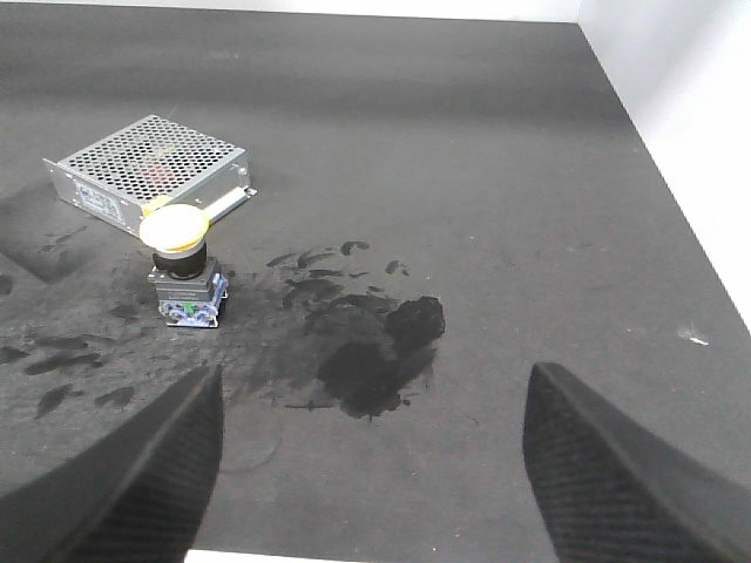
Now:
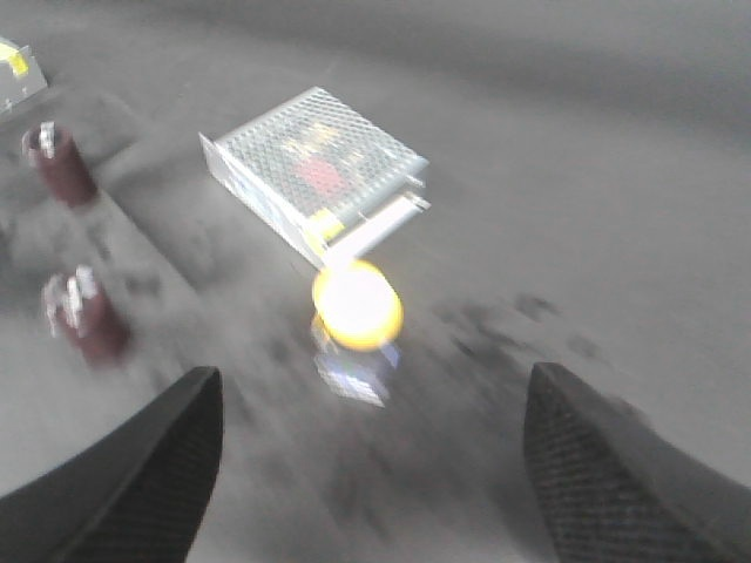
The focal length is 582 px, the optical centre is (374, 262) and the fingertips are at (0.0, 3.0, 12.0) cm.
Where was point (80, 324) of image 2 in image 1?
out of view
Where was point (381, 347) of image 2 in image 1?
[210, 276]
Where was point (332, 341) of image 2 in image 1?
[161, 269]
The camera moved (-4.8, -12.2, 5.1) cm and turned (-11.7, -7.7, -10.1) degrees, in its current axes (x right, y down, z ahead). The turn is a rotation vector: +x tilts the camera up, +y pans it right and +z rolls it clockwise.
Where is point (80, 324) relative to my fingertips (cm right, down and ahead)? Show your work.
Same point in image 1: out of view, so can't triangulate
Depth: about 30.4 cm
Right of the camera: about -15.2 cm
Down from the camera: about 3.2 cm
Offset = (right, down, depth) - fingertips = (-15.2, 3.2, 30.4) - (0.0, 3.0, 12.0) = (-15.2, 0.2, 18.4) cm
Is that point where the fingertips would close? no
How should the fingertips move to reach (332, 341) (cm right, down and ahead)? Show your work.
Same point in image 1: (161, 269)
Lens distortion: small
With the camera's turn undone = (161, 269) rotated by (11.7, 7.7, 10.1) degrees = (254, 121)
Disparity in y = 121 - 341 = -220 px
Pixels from centre = 121 - 262 = -141 px
Depth = (focal length * move down - pixels from centre * move ahead) / disparity = (582 * (-12.2) - (-141) * 5.1) / (-220) = (-7100.4 - (-719.1)) / (-220) = -6381.3 / (-220) = 29.0 cm
Right of the camera = (x - centre x) * depth / focal length = (332 - 374) * 29.0 / 582 = -2.1 cm
Down from the camera = (y - centre y) * depth / focal length = (341 - 262) * 29.0 / 582 = 3.9 cm
Offset = (right, down, depth) - fingertips = (-2.1, 3.9, 29.0) - (0.0, 3.0, 12.0) = (-2.1, 0.9, 17.0) cm
Is that point where the fingertips would close? no
